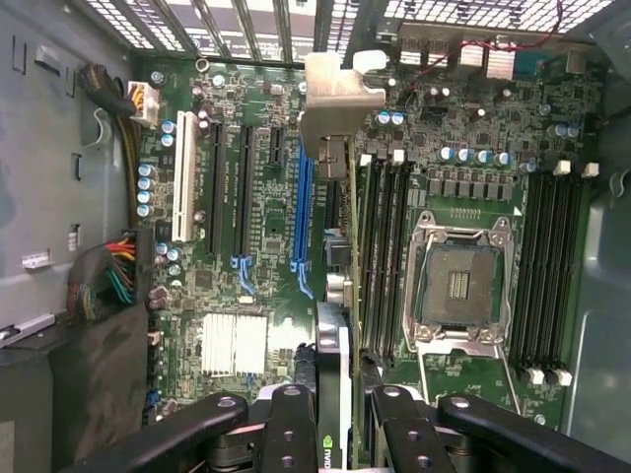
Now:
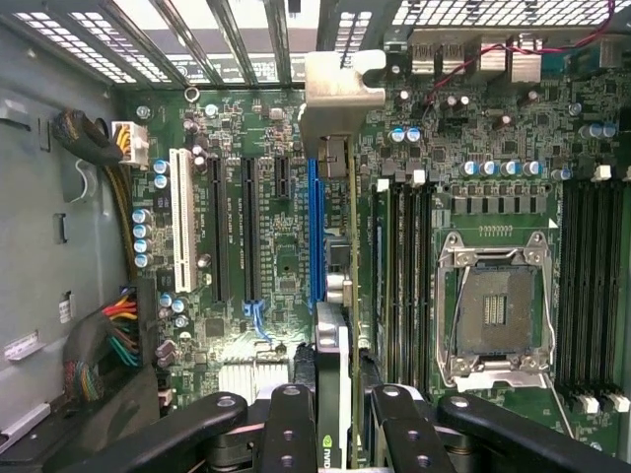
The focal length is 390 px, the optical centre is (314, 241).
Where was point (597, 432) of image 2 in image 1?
[543, 405]
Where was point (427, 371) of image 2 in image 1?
[393, 335]
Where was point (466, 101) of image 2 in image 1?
[447, 93]
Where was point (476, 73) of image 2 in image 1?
[457, 68]
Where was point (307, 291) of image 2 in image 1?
[290, 252]
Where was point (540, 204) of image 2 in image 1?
[507, 192]
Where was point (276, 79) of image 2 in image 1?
[279, 58]
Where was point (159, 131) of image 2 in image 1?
[169, 95]
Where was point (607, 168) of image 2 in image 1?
[567, 163]
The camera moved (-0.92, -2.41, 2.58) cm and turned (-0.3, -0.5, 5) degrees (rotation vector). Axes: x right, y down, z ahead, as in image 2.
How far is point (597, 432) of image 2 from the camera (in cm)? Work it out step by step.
Match in image 1: (543, 405)
Lens distortion: small
Without the rotation = (543, 405) rotated by (0.3, 0.5, -5) degrees = (561, 383)
Parallax in y = 383 − 432 = -49 px
Pixels from centre = 383 − 241 = 142 px
Depth = (focal length × move down − pixels from centre × move ahead) / parallax = (390 × (-2.41) − 142 × 2.58) / (-49) = (-939.9 − 366.36) / (-49) = -1306.26 / (-49) = 26.7 cm
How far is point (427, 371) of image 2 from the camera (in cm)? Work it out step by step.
Match in image 1: (393, 335)
Lens distortion: small
Without the rotation = (393, 335) rotated by (0.3, 0.5, -5) degrees = (404, 326)
Parallax in y = 326 − 371 = -45 px
Pixels from centre = 326 − 241 = 85 px
Depth = (focal length × move down − pixels from centre × move ahead) / parallax = (390 × (-2.41) − 85 × 2.58) / (-45) = (-939.9 − 219.3) / (-45) = -1159.2 / (-45) = 25.8 cm
